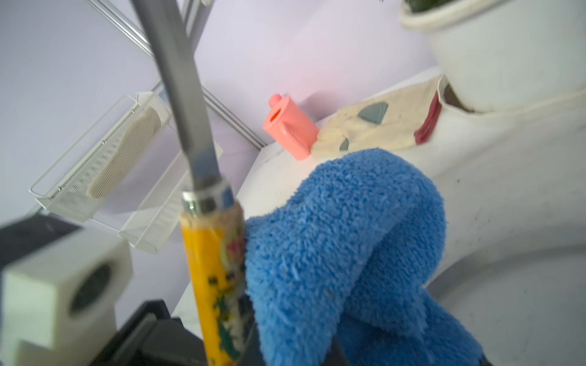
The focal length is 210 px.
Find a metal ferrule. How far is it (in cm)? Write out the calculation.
Position in the image: (198, 203)
Edges: (184, 207), (231, 191)
Apparent size = √((231 - 184)² + (207 - 191)²) = 50 px
Actual size ≈ 1.4 cm
Distance = focal length × actual size / apparent size = 210 × 1.4 / 50 = 5.9 cm
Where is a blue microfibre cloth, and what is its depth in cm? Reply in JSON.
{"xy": [306, 247], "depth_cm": 6.1}
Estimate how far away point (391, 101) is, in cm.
36.5
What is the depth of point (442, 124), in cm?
27.7
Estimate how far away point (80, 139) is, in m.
0.545
